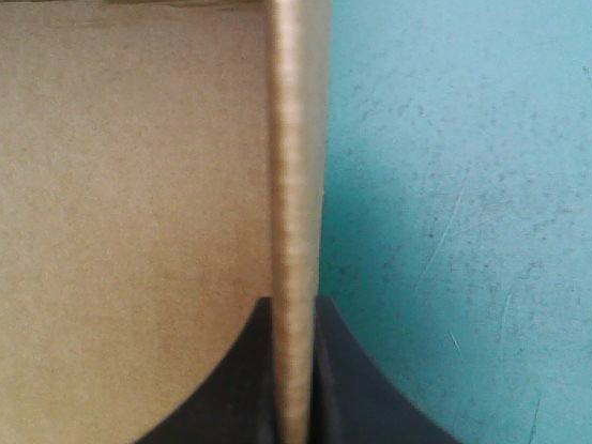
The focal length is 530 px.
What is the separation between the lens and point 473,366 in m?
0.279

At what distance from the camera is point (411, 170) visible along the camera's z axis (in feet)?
0.970

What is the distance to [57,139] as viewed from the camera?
174 mm

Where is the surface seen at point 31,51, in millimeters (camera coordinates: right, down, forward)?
(-86, -56, 171)

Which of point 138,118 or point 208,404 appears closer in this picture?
point 208,404

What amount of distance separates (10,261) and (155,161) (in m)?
0.063

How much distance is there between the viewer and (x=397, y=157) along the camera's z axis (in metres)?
0.299

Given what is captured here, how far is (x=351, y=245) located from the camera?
30.1cm

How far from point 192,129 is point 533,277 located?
7.71 inches

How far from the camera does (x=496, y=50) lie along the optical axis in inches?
11.41

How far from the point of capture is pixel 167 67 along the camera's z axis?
16.8 cm

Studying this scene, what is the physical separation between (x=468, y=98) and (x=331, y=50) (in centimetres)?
8.3

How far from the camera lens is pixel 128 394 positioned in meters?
0.188

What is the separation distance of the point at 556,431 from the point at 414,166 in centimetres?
14.9

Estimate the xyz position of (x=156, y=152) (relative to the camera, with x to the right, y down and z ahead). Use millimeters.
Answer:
(-46, -23, 173)

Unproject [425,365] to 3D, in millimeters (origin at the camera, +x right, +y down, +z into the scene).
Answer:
(68, 75, 285)

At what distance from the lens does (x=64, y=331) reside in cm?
18.6

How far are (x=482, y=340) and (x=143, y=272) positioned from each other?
0.183 meters

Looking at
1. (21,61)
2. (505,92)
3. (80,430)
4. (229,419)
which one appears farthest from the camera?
(505,92)

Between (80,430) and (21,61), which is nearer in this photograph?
(21,61)

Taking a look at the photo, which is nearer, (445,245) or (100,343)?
(100,343)

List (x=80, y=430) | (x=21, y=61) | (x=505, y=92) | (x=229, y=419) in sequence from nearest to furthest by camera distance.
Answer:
(x=229, y=419) < (x=21, y=61) < (x=80, y=430) < (x=505, y=92)

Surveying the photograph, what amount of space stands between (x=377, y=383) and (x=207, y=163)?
0.107 m
